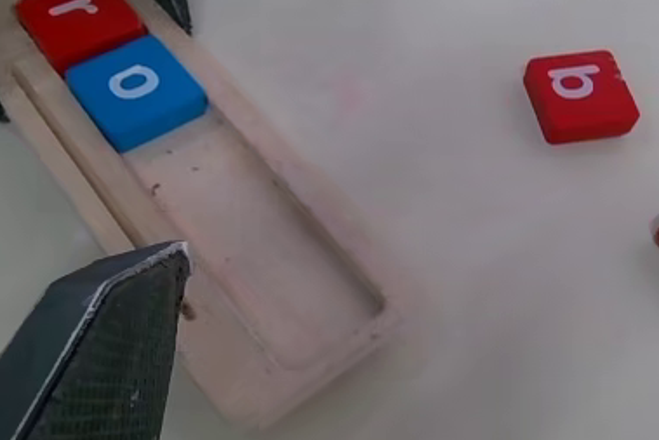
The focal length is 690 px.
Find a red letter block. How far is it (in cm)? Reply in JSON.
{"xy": [581, 96], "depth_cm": 22.7}
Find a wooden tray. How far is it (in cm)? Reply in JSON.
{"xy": [291, 296], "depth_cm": 18.9}
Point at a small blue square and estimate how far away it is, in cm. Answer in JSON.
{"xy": [136, 91], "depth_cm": 21.4}
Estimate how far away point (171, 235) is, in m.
0.195
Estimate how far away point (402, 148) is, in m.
0.219
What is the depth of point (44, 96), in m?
0.214
